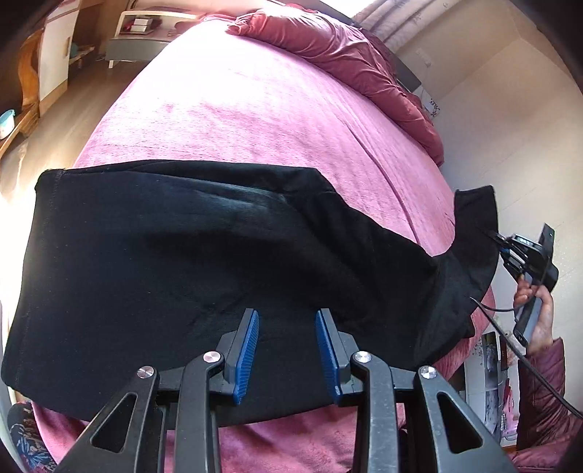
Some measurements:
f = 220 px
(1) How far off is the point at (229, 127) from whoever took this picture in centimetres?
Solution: 27.4 cm
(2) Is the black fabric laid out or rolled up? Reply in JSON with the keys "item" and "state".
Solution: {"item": "black fabric", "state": "laid out"}
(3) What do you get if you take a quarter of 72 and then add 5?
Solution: Twenty-three
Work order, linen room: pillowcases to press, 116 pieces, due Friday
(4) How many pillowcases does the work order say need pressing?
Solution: The work order lists 116 pieces to press.
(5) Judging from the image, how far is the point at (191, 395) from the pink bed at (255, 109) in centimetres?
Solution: 39.6 cm
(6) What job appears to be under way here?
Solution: Someone seems to be spreading out or folding a black cloth on a bed using handheld grippers.
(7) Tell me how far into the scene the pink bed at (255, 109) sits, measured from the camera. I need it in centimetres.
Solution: 32.3 cm
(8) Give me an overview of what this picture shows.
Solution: A large piece of black cloth lies across a bed covered in pink, with a darker pink pillow or bundled bedding at the far end. Two black grippers with blue fingertips reach in from the bottom edge, and another handheld gripper on the right is holding up part of the cloth. There is a pale wall on the right and a wooden floor on the left.
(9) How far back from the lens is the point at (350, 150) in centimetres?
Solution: 43.3 cm
